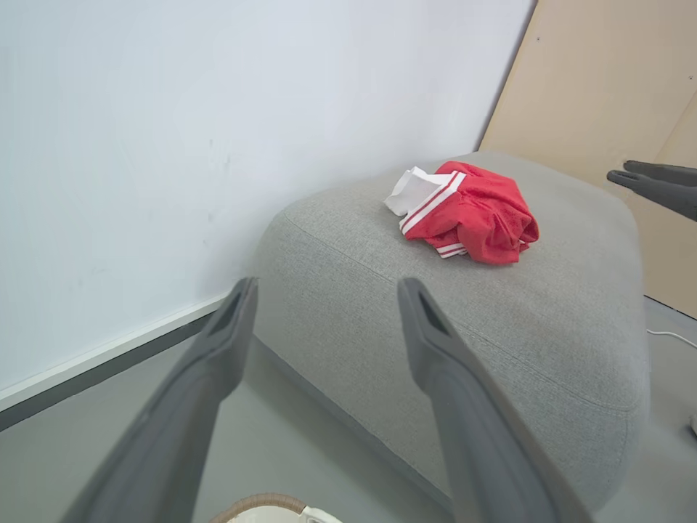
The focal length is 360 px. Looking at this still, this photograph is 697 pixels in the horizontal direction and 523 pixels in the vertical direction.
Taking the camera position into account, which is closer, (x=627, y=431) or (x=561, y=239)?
(x=627, y=431)

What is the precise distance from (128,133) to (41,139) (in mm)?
93

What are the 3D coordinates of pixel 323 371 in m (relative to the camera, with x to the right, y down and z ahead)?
(-0.035, 0.157, 0.494)

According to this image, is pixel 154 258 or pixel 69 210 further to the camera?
pixel 154 258

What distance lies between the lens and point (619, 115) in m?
1.194

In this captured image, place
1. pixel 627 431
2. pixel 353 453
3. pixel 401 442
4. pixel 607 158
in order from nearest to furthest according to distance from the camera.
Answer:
pixel 627 431 → pixel 401 442 → pixel 353 453 → pixel 607 158

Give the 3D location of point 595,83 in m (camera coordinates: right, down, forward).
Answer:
(0.812, -0.586, 1.194)

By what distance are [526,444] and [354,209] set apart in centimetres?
47.3

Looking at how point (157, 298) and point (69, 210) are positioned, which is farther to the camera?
point (157, 298)

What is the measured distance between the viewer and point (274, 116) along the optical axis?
593 mm

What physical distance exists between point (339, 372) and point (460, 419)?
16.39 inches

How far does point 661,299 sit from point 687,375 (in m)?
0.398

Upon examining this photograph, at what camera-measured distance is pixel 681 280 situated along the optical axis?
4.148 ft

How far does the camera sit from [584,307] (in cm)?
44.8

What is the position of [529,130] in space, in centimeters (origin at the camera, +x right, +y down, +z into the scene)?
(66.2, -47.9, 133.4)

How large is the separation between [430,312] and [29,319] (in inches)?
21.08

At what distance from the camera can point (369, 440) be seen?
1.635 ft

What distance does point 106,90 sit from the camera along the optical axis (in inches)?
14.87

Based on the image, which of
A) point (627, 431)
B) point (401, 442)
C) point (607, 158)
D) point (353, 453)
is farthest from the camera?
point (607, 158)

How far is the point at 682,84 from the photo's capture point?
1.089 meters

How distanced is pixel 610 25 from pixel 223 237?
53.21 inches

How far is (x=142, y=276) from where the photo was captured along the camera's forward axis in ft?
1.724

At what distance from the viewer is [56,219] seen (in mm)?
392
